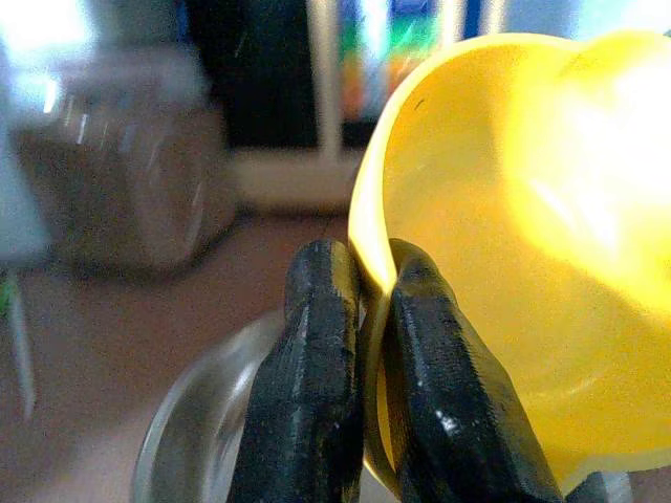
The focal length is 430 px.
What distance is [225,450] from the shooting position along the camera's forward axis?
16.5 centimetres

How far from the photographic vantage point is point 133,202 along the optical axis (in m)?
0.27

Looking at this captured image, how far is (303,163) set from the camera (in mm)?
347

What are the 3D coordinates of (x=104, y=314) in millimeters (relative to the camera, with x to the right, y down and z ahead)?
(-141, 38, 253)

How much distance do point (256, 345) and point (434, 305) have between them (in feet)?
0.44

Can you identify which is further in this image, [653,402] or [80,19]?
[80,19]

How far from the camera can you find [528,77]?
0.13 meters

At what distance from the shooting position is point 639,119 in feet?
0.46

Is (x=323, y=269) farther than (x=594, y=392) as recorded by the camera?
No

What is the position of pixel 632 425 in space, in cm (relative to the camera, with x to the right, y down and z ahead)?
(8.3, 4.9, 11.7)

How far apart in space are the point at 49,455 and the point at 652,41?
264mm

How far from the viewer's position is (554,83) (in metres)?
0.14

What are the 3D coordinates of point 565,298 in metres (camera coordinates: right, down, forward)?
(0.081, 0.016, 0.149)

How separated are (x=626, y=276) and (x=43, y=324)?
0.29 metres

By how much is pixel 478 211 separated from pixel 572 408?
7.1cm

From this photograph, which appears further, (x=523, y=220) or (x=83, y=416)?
(x=83, y=416)

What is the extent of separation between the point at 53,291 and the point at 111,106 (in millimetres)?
127

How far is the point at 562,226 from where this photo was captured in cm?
15.6

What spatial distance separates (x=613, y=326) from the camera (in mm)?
140

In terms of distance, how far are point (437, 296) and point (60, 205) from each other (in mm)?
303

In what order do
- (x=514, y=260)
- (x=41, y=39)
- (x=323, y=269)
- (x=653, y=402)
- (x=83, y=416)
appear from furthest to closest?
(x=41, y=39) > (x=83, y=416) > (x=514, y=260) > (x=653, y=402) > (x=323, y=269)

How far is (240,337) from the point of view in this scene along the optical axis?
0.20 m

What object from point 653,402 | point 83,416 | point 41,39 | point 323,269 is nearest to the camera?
point 323,269
